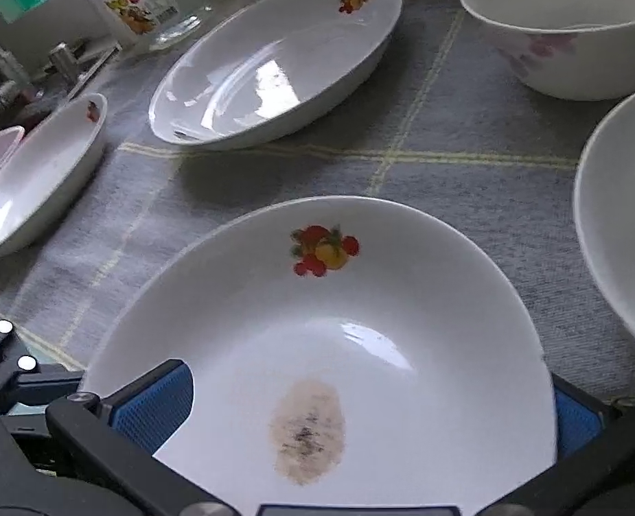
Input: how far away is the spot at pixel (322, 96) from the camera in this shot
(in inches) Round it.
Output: Close to 10 inches.
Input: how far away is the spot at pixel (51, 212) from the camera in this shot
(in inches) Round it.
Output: The depth is 13 inches.
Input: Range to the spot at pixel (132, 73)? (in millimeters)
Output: The spot at pixel (132, 73) sits about 481 millimeters away.
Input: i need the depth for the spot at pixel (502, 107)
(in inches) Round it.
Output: It's 9 inches away.
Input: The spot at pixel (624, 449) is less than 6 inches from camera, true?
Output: yes
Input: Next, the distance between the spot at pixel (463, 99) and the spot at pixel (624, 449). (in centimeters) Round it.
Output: Close to 21 centimeters.
